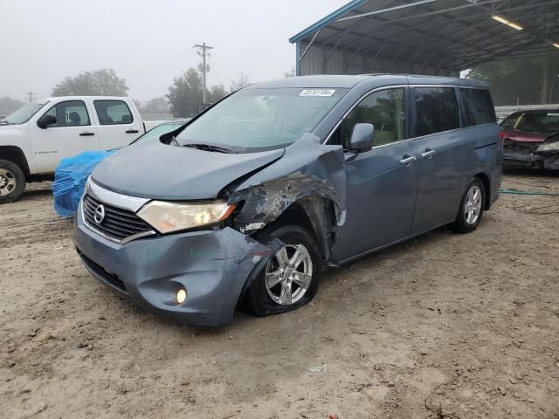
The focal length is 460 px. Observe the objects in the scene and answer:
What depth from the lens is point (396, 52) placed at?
2067cm

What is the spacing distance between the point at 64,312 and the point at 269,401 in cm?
190

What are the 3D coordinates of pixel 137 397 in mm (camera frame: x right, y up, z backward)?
(-782, -1037, -2543)

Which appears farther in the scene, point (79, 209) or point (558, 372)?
point (79, 209)

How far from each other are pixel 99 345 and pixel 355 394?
1701mm

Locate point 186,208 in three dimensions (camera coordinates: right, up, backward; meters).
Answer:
(-0.58, 0.01, -2.89)

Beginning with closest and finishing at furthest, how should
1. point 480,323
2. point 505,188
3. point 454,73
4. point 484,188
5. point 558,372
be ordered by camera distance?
point 558,372
point 480,323
point 484,188
point 505,188
point 454,73

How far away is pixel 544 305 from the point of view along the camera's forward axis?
147 inches

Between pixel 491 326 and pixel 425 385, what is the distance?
101 centimetres

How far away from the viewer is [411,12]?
15.6 meters

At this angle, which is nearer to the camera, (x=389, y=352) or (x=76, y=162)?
(x=389, y=352)

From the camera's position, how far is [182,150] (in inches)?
143

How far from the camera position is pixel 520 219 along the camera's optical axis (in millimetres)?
6508

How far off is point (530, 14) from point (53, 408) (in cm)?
2045

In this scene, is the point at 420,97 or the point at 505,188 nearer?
the point at 420,97

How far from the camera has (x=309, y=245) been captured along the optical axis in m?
3.44

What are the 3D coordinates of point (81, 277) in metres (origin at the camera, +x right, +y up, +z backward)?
(-1.80, -0.62, -4.20)

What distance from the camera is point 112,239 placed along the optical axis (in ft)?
10.1

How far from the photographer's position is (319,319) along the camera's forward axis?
344 centimetres

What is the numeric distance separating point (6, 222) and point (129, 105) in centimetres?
390

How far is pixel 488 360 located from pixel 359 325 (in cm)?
88

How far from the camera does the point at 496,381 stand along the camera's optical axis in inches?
107

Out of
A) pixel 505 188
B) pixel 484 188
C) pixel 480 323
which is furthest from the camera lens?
pixel 505 188
